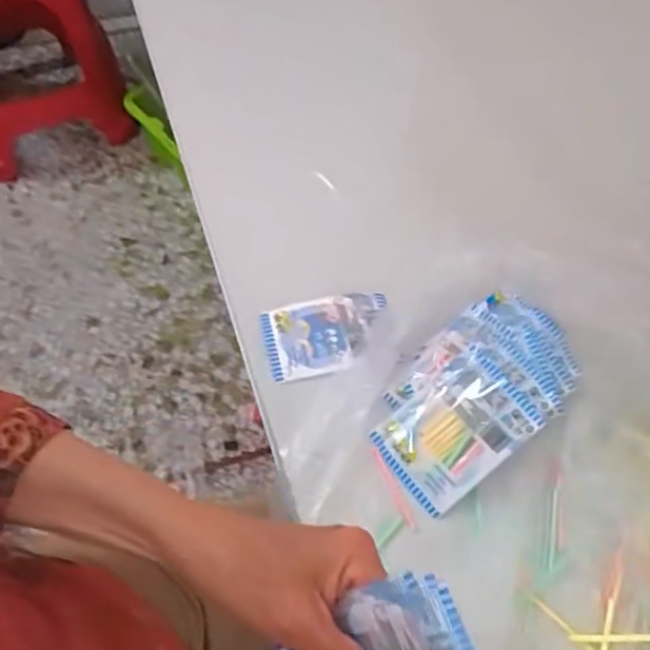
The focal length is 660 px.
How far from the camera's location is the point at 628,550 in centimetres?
44.5

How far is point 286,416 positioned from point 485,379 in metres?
0.151

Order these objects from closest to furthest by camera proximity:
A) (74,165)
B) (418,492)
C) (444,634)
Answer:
(444,634), (418,492), (74,165)

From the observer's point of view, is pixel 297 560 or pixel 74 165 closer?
pixel 297 560

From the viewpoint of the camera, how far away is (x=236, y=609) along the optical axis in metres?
0.308

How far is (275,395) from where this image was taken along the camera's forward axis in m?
0.512

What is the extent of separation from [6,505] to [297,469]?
19.2 cm

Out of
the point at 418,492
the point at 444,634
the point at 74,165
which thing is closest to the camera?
the point at 444,634

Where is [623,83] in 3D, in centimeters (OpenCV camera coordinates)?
(50.3, -40.4, 111.9)

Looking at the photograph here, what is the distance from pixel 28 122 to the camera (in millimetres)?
1328

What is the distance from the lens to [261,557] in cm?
31.6

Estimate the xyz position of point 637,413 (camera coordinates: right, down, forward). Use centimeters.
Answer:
(20.9, 6.1, 44.0)

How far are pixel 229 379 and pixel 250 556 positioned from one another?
90.0cm

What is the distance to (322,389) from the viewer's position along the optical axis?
1.663 ft

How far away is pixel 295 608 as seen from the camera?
30.8 centimetres

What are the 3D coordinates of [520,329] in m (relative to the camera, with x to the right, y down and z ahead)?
(0.150, 0.005, 0.505)

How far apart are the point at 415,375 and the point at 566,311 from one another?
119 millimetres

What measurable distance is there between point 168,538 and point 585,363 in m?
0.303

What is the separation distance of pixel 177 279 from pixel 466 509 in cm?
94.2

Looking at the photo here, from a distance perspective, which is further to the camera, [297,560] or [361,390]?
[361,390]

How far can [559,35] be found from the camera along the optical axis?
1.060 m

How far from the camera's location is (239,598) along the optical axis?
308 mm
